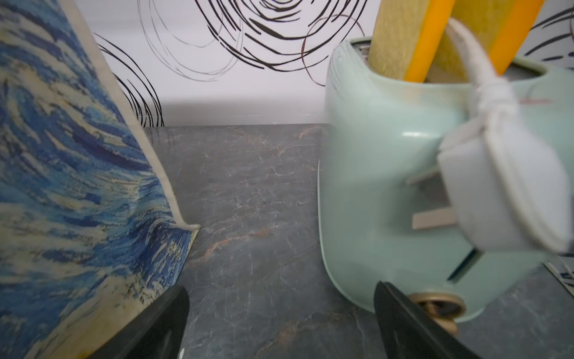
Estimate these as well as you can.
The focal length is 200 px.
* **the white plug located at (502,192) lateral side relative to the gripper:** Right.
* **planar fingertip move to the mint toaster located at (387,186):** 2.0 inches to the right, then 1.6 inches up.
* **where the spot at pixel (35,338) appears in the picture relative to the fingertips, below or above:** Below.
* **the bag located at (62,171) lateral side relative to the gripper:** Left.
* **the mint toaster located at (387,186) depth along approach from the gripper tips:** 0.9 inches.
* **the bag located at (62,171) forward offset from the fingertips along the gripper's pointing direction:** 1.7 inches.
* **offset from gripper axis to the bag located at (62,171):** 5.1 inches to the left, then 1.5 inches up.
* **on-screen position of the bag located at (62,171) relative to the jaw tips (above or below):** Above.
